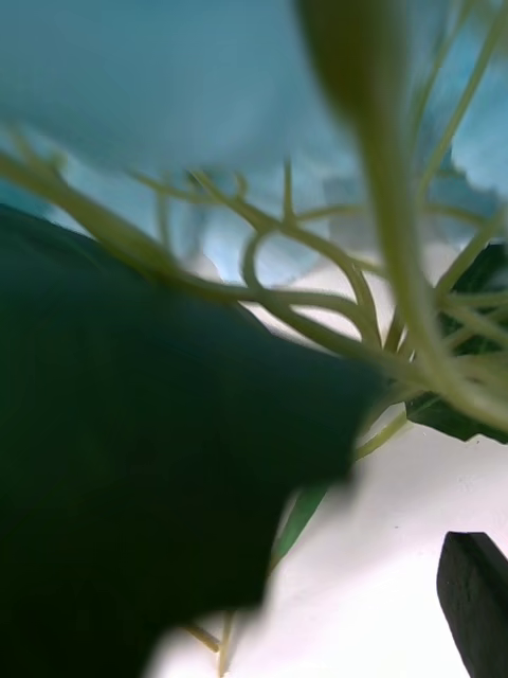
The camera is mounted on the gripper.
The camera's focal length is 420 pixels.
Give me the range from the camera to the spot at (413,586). 0.16 meters
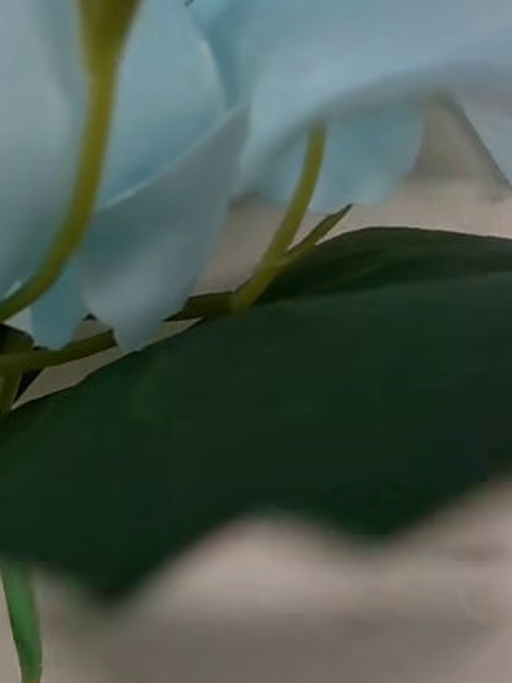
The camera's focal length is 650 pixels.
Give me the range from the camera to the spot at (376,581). 0.12 meters
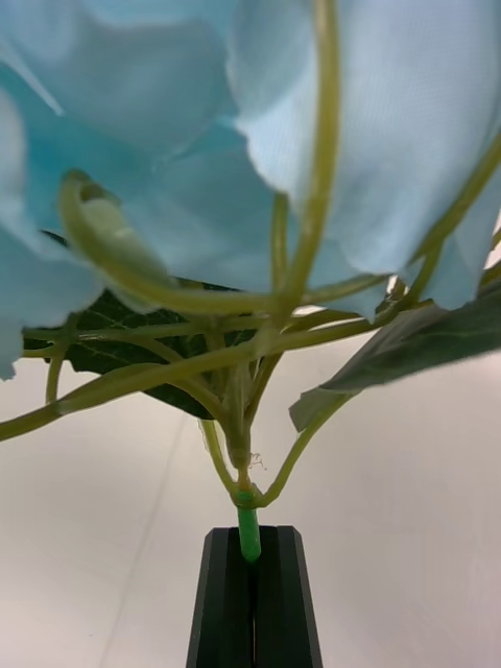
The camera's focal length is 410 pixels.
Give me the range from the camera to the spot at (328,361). 0.24 meters
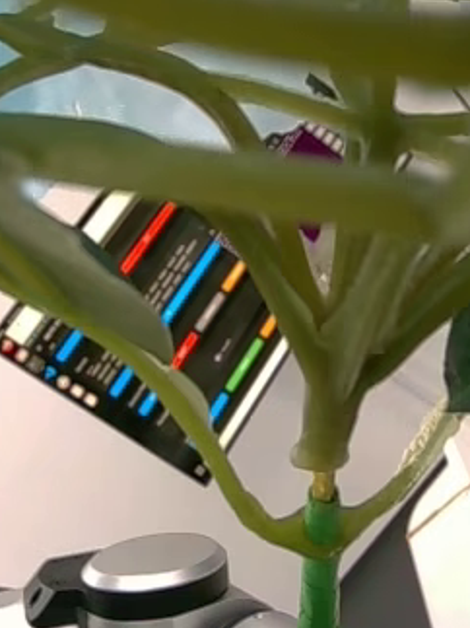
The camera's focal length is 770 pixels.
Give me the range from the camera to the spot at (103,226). 2.04 meters
